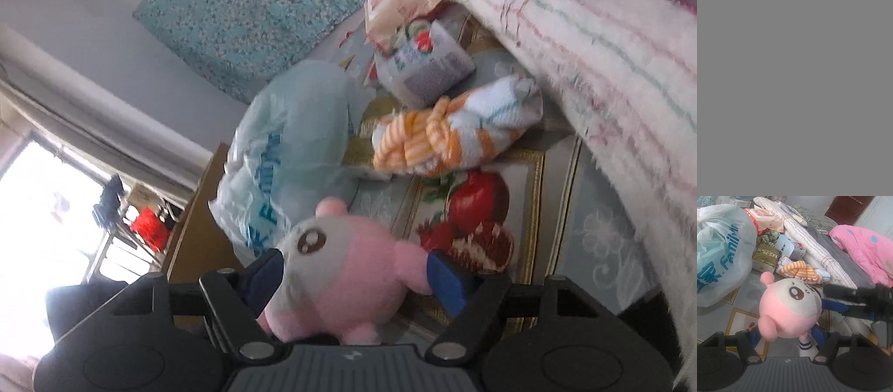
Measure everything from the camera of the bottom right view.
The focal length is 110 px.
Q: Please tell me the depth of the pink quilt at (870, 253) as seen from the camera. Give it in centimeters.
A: 51.3 cm
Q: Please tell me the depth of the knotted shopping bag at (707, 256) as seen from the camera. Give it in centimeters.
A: 10.4 cm
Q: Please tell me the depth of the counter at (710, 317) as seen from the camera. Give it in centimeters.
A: 13.2 cm
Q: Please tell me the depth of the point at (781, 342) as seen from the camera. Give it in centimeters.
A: 16.4 cm
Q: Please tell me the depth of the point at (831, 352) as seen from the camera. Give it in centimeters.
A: 6.7 cm
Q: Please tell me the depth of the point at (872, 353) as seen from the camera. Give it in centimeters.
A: 5.7 cm
